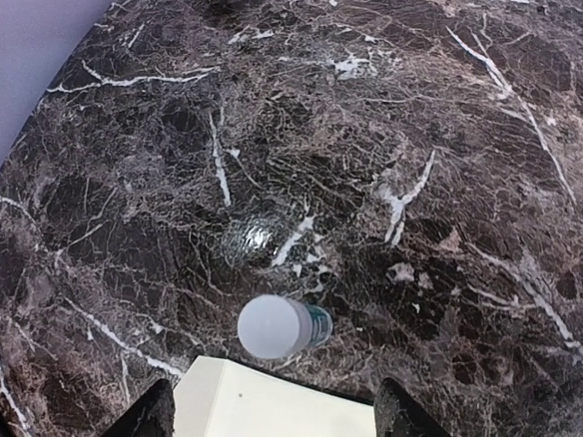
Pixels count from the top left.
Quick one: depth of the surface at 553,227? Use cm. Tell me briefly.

The surface at 553,227 is at a depth of 17.5 centimetres.

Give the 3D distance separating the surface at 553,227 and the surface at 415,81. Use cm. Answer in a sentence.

The estimated distance from the surface at 415,81 to the surface at 553,227 is 14.1 centimetres.

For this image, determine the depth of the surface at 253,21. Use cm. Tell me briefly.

The surface at 253,21 sits 29.0 centimetres from the camera.

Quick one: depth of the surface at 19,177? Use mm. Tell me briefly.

The surface at 19,177 sits 324 millimetres from the camera.

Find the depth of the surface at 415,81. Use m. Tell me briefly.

The surface at 415,81 sits 0.229 metres from the camera.

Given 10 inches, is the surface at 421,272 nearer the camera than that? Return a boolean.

True

